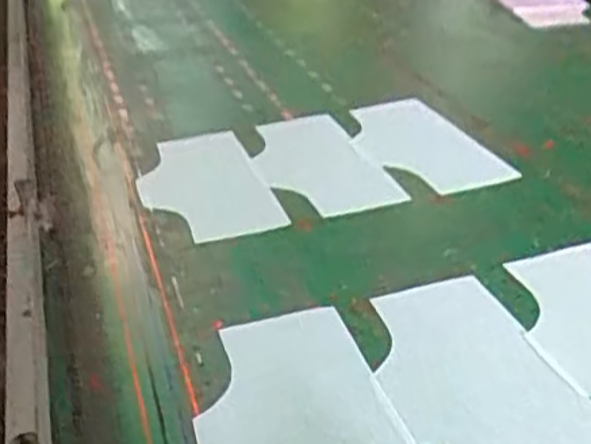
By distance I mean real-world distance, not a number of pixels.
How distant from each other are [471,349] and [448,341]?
29 millimetres

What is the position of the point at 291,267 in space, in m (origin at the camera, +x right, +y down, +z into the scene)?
(-0.005, 0.055, 0.971)

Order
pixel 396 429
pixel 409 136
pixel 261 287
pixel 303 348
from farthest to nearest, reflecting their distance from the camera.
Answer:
1. pixel 409 136
2. pixel 261 287
3. pixel 303 348
4. pixel 396 429

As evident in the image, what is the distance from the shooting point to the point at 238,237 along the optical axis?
101.1 centimetres

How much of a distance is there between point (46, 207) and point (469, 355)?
62.0cm

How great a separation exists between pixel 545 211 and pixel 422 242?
0.178 m

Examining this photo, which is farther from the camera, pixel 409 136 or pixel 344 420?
pixel 409 136

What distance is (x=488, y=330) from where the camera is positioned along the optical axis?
2.637 ft

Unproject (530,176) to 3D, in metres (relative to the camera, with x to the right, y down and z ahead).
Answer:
(0.335, -0.064, 1.145)

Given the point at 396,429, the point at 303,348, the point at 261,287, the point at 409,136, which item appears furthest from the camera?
the point at 409,136

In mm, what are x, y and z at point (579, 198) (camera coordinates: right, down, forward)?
(378, -31, 1071)

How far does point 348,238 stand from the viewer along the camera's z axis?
100.7 cm

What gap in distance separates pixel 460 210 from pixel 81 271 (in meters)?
0.486

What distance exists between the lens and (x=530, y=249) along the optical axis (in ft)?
3.121

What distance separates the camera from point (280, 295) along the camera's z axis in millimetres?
931

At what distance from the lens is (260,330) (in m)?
0.831

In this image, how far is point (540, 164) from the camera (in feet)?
3.920

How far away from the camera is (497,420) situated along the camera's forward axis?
2.246ft

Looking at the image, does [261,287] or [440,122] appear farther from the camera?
[440,122]

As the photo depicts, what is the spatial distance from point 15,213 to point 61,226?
65 mm

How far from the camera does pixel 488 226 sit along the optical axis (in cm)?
98.7

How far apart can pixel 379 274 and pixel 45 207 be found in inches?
18.45

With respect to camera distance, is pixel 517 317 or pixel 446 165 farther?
pixel 446 165
